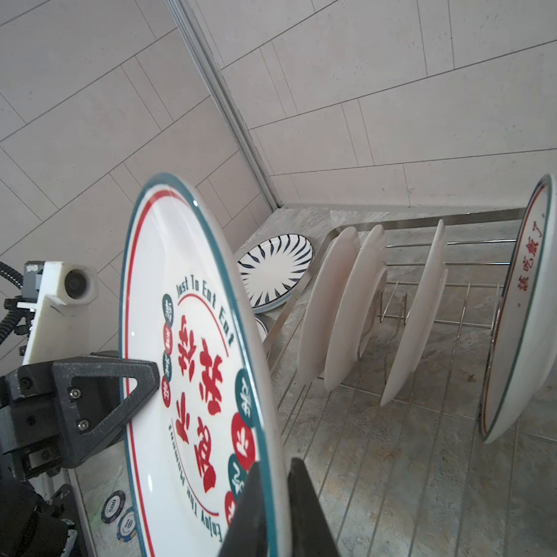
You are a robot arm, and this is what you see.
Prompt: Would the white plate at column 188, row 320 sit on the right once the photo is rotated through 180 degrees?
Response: Yes.

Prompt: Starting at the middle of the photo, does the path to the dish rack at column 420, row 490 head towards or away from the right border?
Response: Towards.

